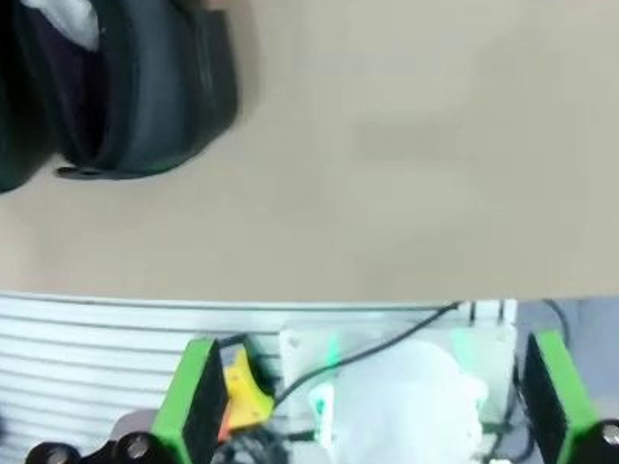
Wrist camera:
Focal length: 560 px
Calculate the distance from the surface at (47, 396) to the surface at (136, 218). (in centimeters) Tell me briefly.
Around 42.8 centimetres, point to point.

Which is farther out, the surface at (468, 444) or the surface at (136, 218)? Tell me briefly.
My answer is the surface at (468, 444).

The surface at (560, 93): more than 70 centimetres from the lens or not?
no

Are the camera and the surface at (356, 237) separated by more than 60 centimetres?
no

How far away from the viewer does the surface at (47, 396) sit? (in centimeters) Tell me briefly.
Roughly 66.9 centimetres from the viewpoint.

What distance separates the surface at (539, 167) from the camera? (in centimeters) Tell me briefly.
Maybe 34.1 centimetres.

